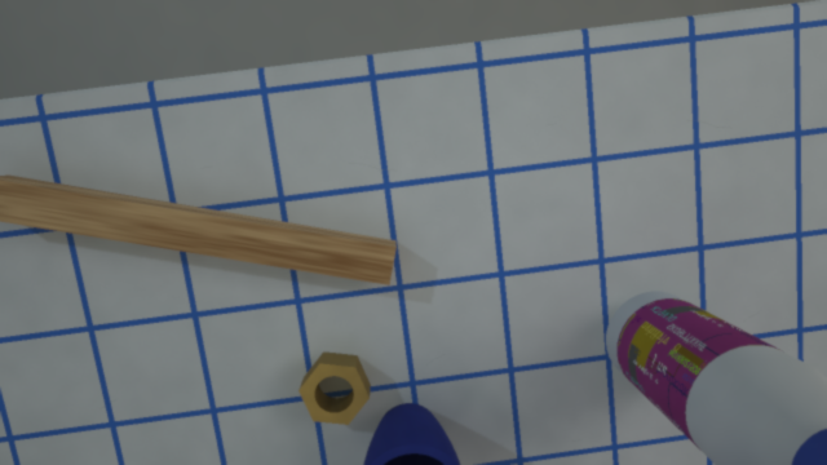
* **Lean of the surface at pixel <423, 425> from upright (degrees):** 7
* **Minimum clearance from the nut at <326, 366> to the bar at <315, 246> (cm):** 4.6
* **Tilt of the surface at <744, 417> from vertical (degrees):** 26
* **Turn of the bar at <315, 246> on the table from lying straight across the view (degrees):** 10
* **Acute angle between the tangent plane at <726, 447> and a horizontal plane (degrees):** 64
